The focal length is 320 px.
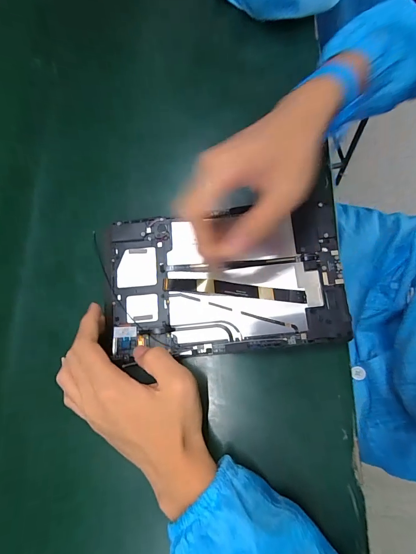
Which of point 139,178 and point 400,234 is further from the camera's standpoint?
point 400,234

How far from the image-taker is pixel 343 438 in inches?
11.55

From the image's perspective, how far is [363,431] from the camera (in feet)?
1.47

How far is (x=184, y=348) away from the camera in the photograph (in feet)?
1.03

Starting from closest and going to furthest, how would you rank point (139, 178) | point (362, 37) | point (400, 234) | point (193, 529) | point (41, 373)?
point (193, 529), point (362, 37), point (41, 373), point (139, 178), point (400, 234)

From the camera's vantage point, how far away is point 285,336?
30.9 cm

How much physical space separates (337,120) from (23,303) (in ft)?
1.20

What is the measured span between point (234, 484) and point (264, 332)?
132mm

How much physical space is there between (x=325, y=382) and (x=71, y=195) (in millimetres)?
353

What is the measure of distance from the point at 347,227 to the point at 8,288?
1.552 ft

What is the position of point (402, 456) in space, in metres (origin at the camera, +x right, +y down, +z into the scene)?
(0.262, 0.242, 0.407)

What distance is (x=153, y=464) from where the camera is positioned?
261 millimetres

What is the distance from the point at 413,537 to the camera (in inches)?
33.48

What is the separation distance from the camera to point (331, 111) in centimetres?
26.8

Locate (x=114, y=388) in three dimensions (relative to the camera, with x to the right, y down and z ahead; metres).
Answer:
(-0.074, 0.090, 0.255)

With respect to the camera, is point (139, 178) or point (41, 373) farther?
point (139, 178)

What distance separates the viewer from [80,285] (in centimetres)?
34.8

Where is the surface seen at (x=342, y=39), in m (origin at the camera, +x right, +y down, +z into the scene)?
(0.128, -0.224, 0.296)

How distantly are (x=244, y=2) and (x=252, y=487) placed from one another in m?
0.56

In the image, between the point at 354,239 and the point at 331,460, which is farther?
the point at 354,239

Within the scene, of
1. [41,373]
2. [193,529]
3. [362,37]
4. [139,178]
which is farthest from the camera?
[139,178]

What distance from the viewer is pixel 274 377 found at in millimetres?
318

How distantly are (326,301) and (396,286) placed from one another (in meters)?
0.16
